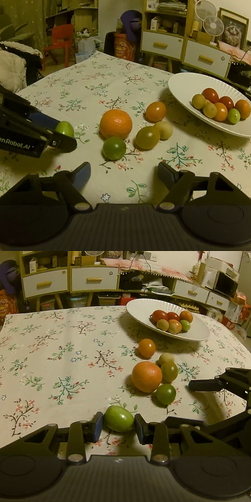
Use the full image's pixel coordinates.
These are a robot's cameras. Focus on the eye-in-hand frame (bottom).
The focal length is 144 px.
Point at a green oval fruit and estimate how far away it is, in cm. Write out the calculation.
Location: (119, 418)
Edge pixels: (113, 430), (126, 409)
Apparent size = sqrt((126 - 113)^2 + (430 - 409)^2) = 25 px
Physical size ≈ 2.6 cm
Distance from the camera = focal length * physical size / apparent size = 144 * 2.6 / 25 = 15.0 cm
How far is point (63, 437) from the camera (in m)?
0.088
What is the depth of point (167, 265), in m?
1.055
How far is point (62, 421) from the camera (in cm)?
15.5
